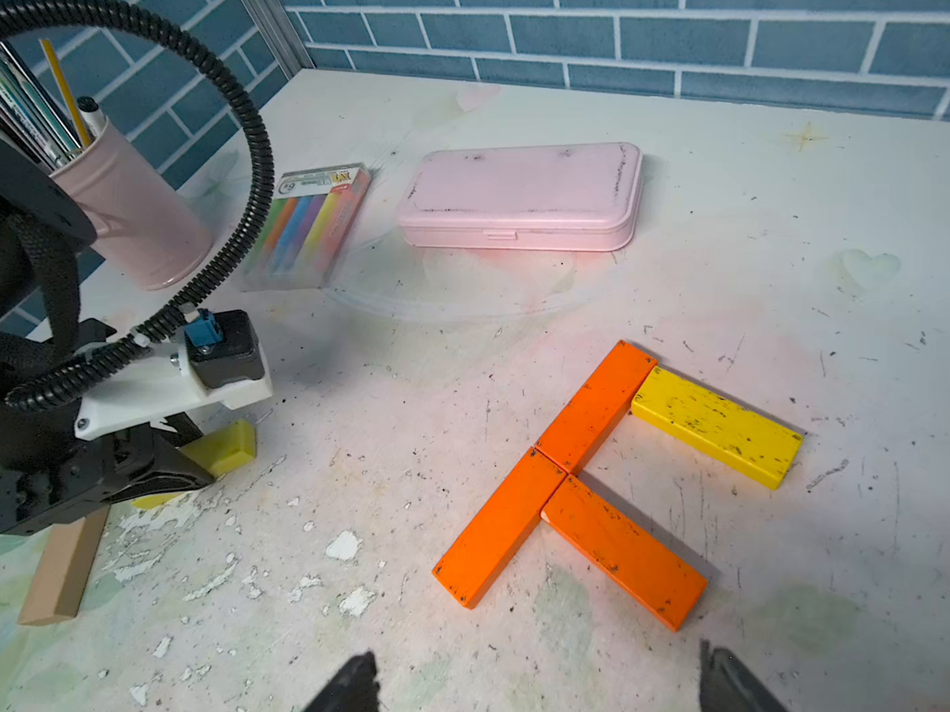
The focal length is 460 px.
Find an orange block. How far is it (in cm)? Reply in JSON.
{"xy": [622, 549], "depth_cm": 24.4}
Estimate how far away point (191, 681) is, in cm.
27.6
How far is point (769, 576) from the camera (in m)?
0.23
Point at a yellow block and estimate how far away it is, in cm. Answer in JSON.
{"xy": [753, 444], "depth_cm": 25.3}
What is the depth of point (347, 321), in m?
0.39
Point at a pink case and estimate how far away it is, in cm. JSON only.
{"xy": [553, 198], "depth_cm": 35.5}
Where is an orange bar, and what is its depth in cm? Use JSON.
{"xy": [495, 534], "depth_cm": 26.2}
